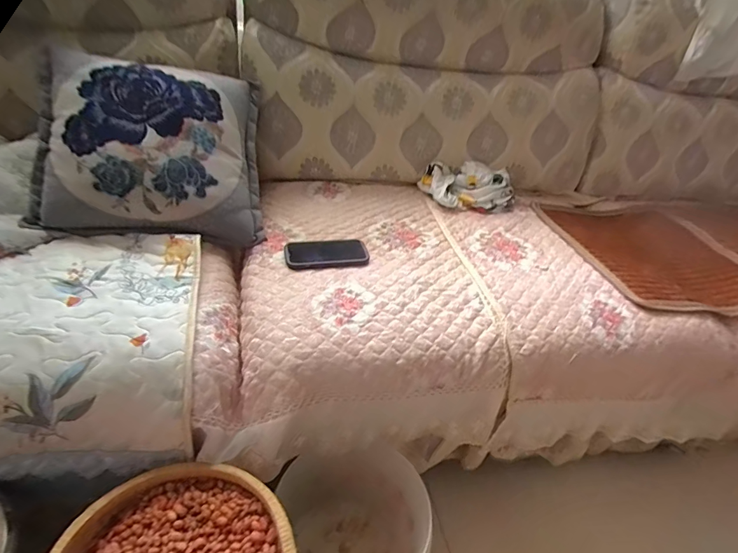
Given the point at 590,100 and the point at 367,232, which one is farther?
the point at 590,100

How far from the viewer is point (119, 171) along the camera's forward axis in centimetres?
71.3

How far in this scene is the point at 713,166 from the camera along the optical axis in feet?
3.946

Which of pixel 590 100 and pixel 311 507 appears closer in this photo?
pixel 311 507

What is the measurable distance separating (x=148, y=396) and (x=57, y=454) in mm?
162

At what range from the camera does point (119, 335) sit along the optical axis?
1.805 ft

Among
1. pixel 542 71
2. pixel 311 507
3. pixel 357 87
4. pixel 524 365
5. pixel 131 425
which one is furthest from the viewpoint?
pixel 542 71

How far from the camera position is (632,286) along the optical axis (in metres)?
0.817

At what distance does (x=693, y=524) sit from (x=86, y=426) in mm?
1307

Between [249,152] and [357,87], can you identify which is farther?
[357,87]

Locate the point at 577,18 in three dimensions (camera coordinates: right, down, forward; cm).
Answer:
(51.3, -63.4, 103.3)

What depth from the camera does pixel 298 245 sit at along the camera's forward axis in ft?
2.511

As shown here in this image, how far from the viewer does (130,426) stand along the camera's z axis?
1.740 feet

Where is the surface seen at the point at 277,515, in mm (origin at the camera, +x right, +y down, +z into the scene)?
(-118, 310, 508)

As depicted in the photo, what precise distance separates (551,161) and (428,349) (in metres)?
0.749

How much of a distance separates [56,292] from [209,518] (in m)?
0.402

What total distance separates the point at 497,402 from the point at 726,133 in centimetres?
111.6

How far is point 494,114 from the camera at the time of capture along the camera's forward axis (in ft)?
3.401

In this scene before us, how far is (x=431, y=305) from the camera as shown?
68.8 cm

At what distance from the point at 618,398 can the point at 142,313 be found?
0.831m

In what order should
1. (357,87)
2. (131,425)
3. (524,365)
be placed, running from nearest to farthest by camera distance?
(131,425) < (524,365) < (357,87)

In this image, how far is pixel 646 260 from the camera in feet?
2.974

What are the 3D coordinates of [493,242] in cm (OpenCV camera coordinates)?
(26.9, -7.2, 88.7)
